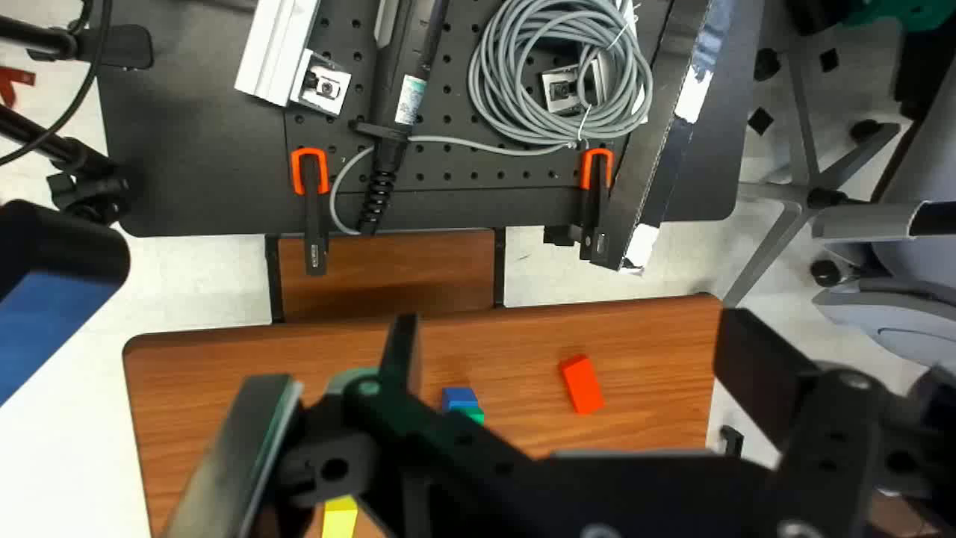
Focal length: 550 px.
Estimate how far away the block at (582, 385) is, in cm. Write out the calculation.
Real span ≈ 6.5 cm
Opposite edges: (573, 357), (592, 412)
Span in pixels = √((592 - 573)² + (412 - 357)²) = 58 px
Distance from the camera = focal length · real span / span in pixels = 550 · 6.5 / 58 = 61.6 cm
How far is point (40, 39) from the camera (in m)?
0.382
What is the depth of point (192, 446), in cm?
51.4
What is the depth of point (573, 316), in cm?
57.4
